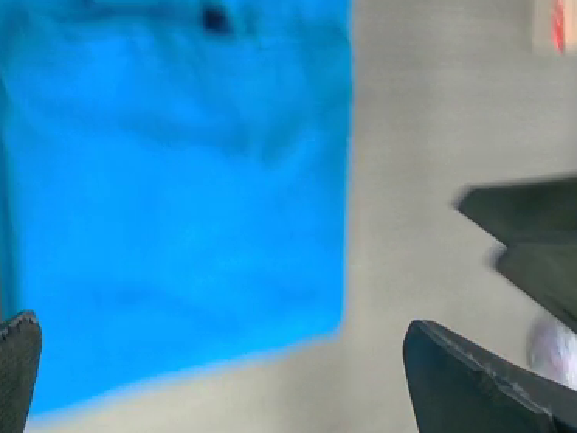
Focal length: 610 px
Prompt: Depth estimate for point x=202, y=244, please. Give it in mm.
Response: Around 336 mm.

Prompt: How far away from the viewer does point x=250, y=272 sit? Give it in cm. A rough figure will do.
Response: It's about 36 cm away.

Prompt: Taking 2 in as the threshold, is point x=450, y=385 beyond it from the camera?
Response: yes

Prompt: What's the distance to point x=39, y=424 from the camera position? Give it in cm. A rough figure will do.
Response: Around 29 cm.

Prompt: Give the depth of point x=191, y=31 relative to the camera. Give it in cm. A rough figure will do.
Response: About 30 cm.

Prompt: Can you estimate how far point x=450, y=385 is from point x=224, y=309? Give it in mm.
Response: Approximately 245 mm.

